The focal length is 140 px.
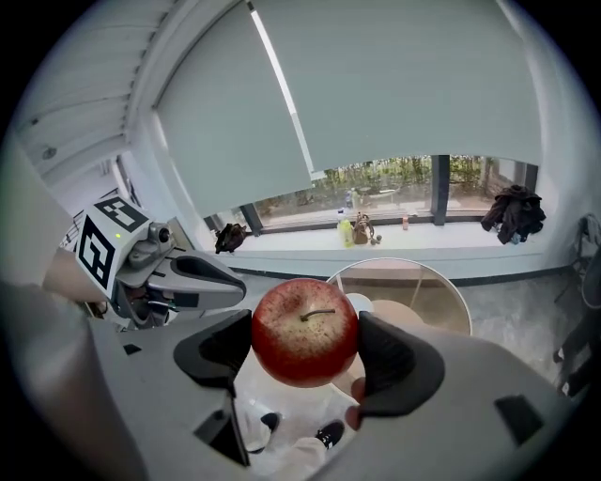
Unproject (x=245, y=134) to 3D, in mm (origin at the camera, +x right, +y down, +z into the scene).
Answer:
(-463, -865, 942)

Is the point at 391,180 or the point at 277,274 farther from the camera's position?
the point at 277,274

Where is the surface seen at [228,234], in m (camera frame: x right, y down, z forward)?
(-0.871, -0.087, 1.555)

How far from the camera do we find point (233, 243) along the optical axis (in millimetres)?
1537

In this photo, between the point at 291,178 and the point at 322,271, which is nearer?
the point at 291,178

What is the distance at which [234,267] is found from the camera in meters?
1.841

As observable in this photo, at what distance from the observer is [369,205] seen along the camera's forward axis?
114.5 centimetres

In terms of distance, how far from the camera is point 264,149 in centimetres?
97.3

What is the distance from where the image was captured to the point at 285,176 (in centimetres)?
104.5

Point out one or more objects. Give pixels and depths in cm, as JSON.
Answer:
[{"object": "red apple", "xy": [305, 332], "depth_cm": 7.1}]

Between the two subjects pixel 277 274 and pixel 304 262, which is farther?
pixel 277 274

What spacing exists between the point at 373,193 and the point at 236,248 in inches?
60.24

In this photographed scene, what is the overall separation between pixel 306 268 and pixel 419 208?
1116mm

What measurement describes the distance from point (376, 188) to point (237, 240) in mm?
1532

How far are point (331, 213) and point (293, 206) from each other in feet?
1.307

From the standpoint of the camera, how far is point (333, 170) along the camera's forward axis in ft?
3.526

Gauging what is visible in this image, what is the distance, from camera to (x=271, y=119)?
819mm

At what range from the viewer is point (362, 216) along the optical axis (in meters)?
0.939
